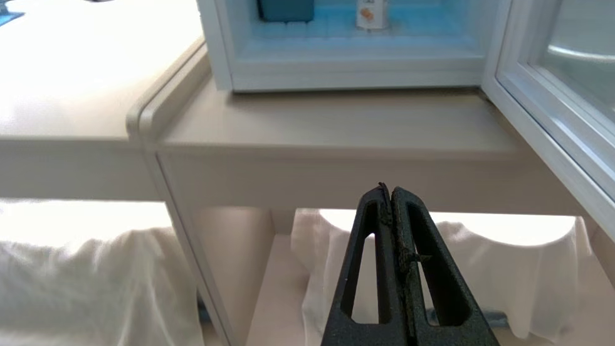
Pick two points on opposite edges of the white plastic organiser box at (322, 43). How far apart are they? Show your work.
True span ~ 34.7 cm
Opposite edges: (207, 43), (499, 43)
Apparent span = 499 - 207 = 292 px
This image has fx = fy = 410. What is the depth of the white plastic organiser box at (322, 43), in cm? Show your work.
Depth = focal length * true span / apparent span = 410 * 34.7 / 292 = 48.7 cm
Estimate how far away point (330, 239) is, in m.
0.746
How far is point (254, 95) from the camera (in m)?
0.544
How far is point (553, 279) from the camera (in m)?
0.729
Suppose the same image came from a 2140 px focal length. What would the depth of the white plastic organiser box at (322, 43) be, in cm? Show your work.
Depth = focal length * true span / apparent span = 2140 * 34.7 / 292 = 254.3 cm
